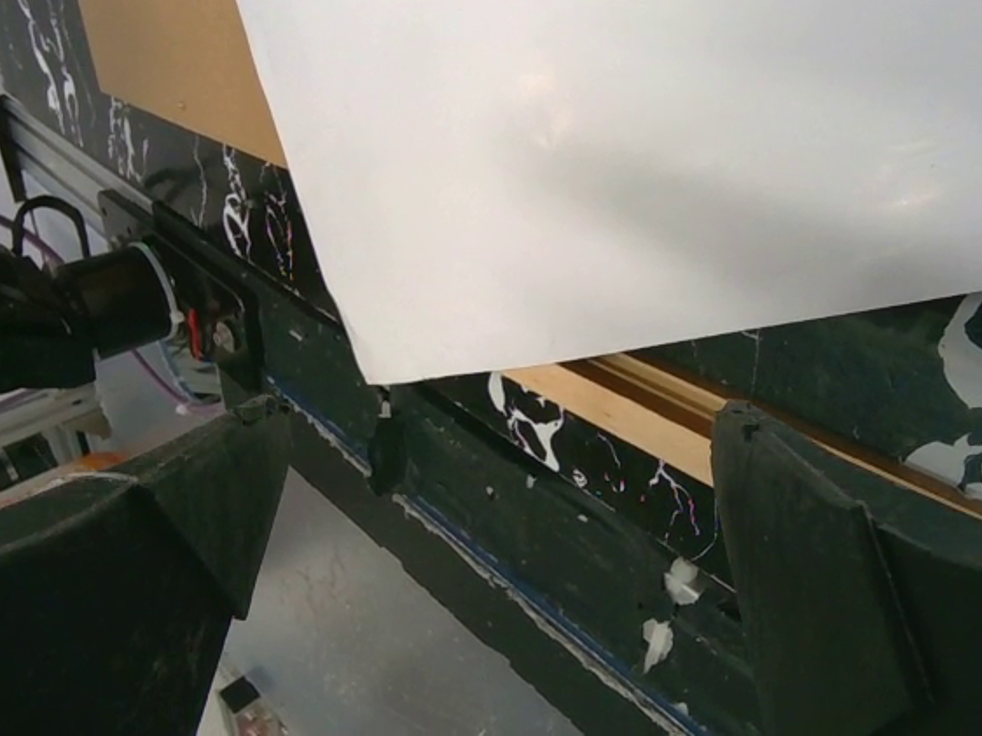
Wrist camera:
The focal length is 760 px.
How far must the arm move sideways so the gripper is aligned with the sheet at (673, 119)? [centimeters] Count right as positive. +4.6
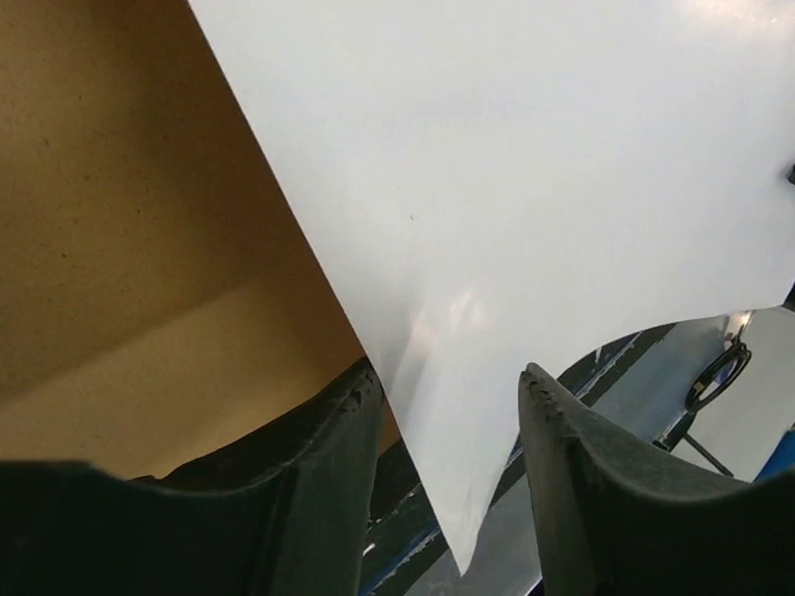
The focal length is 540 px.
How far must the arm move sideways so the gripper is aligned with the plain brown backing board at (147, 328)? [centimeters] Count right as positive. -8.4
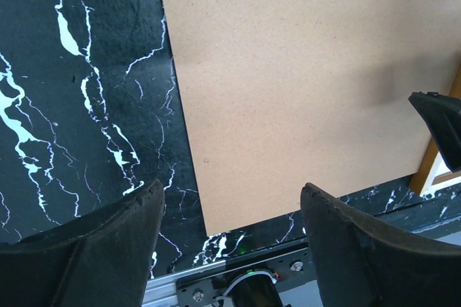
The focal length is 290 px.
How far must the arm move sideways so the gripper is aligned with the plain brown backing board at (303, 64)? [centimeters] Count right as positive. +6.2
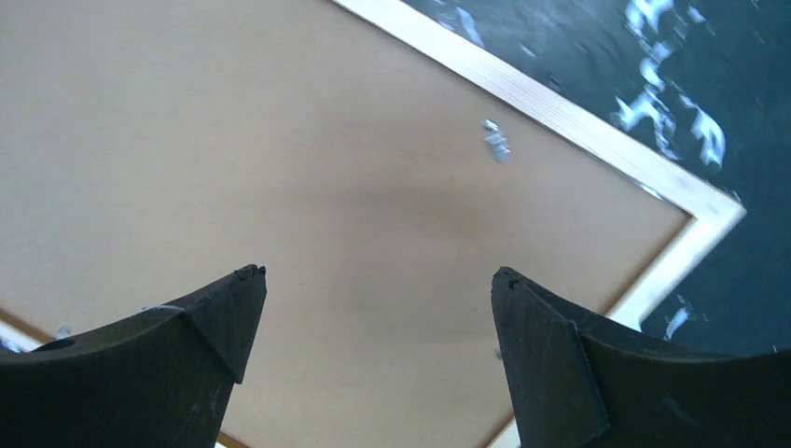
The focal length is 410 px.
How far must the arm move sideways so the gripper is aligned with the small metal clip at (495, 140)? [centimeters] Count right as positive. +6.1
